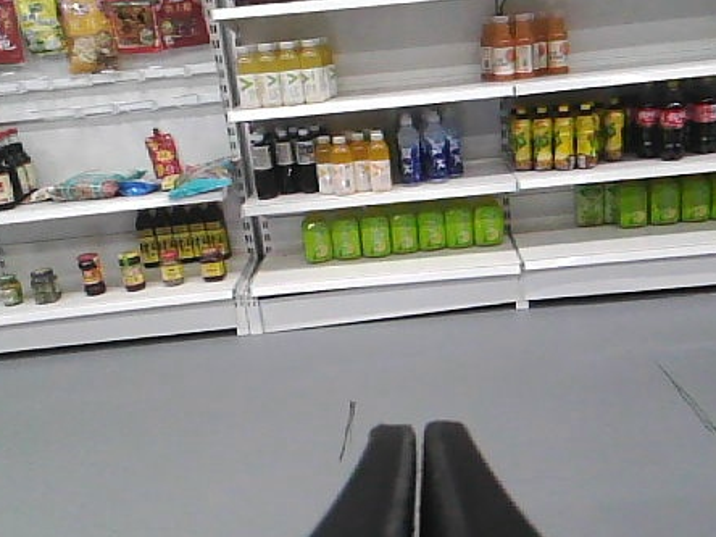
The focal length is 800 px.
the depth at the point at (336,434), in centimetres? 195.6 cm, roughly.
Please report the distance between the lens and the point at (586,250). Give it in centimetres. Maybe 256.5 cm.
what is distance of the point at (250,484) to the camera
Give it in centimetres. I'd estimate 179.8 cm.
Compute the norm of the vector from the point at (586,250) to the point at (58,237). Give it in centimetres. I get 184.2 cm.
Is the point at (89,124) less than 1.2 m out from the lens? Nope
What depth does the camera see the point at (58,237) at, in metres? Its depth is about 2.941 m.
